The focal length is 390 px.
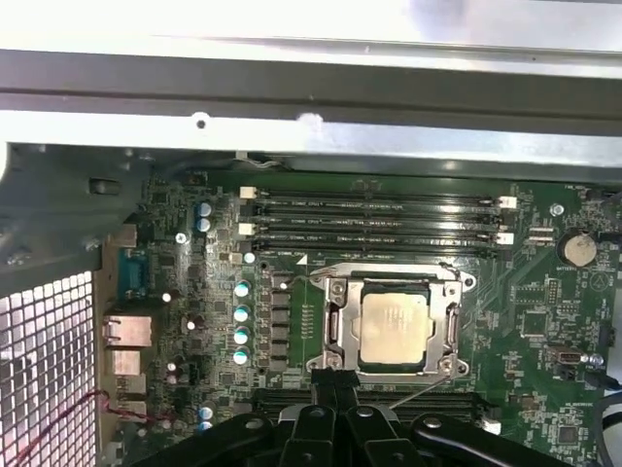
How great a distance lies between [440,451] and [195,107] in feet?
0.350

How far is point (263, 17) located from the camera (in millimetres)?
246

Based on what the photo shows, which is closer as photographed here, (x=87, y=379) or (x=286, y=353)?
(x=87, y=379)

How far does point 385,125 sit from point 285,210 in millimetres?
153

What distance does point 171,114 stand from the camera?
8.2 cm

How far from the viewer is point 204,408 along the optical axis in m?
0.237

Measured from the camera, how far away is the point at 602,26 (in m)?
0.253

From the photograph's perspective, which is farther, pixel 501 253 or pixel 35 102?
pixel 501 253

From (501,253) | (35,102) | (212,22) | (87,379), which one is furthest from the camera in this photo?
(212,22)

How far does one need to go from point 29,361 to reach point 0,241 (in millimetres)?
75

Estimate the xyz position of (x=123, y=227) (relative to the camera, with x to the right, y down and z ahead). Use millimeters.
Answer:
(-102, -6, 208)

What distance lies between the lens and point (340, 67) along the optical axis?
3.17 inches

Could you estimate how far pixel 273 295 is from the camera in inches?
9.16

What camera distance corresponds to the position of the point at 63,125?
81 mm

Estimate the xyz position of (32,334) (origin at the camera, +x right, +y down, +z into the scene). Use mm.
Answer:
(-113, 39, 154)

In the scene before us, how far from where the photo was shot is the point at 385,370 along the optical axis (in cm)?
24.1

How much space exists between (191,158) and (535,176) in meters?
0.196

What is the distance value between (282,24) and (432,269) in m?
0.183

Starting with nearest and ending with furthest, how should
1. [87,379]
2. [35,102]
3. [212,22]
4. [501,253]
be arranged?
[35,102], [87,379], [501,253], [212,22]

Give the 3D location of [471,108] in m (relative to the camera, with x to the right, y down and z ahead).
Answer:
(0.035, -0.028, 0.082)

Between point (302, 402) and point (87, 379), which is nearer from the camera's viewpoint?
point (87, 379)

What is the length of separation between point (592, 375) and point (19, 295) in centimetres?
31.8

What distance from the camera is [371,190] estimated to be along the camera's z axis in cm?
23.4
